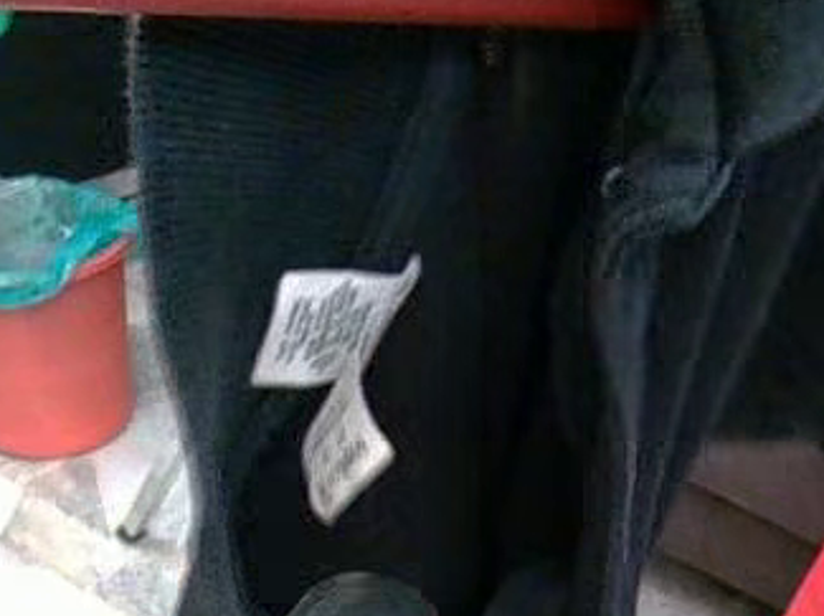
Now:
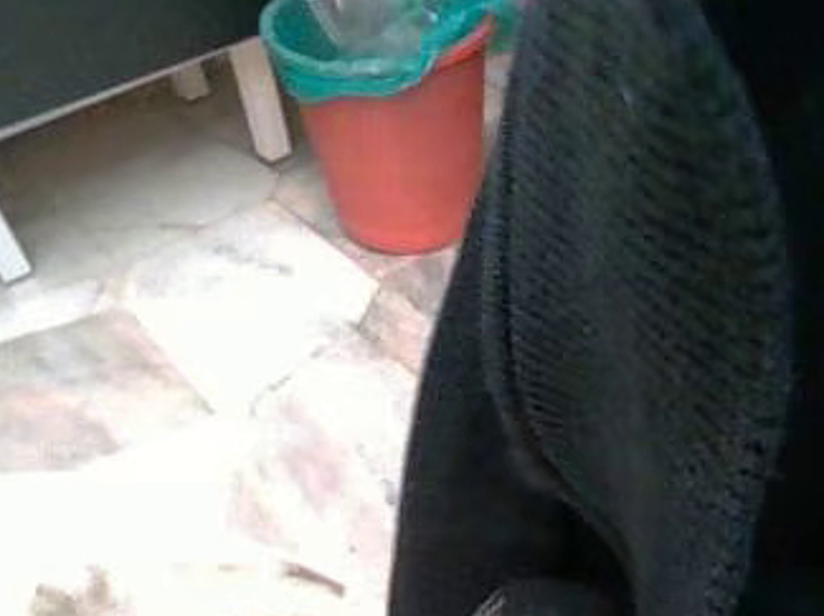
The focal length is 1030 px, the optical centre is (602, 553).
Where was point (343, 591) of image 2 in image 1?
out of view
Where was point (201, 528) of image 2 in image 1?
out of view
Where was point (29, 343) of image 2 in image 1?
out of view
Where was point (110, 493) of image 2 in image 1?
out of view
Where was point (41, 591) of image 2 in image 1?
out of view
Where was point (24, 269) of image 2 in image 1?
out of view
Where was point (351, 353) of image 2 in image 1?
out of view
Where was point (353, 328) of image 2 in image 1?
out of view
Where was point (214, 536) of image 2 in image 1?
out of view
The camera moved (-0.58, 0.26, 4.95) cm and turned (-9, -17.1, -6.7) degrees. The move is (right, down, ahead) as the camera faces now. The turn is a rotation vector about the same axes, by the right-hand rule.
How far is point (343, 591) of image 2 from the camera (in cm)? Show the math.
In image 1: out of view, so can't triangulate
Estimated depth ≈ 96.0 cm
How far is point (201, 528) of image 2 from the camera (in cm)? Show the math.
In image 1: out of view, so can't triangulate
Estimated depth ≈ 100.9 cm
